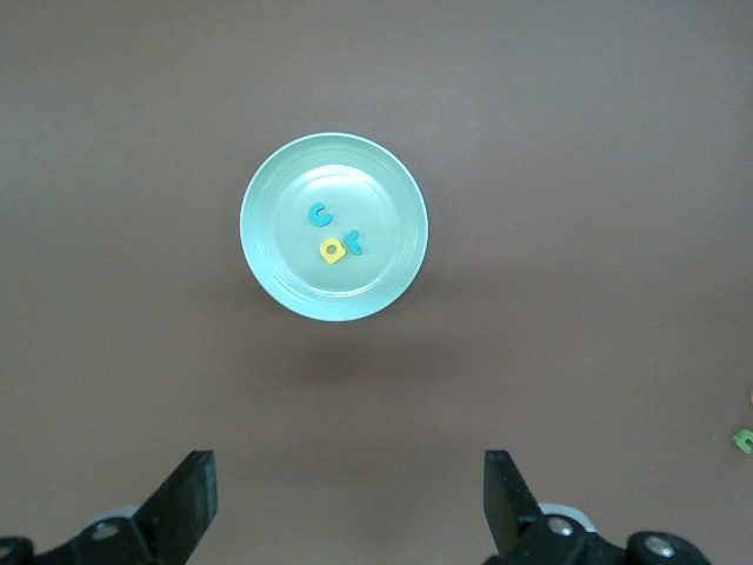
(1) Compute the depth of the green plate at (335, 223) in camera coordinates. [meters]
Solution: 0.495
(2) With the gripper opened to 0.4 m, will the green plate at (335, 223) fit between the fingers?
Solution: Yes
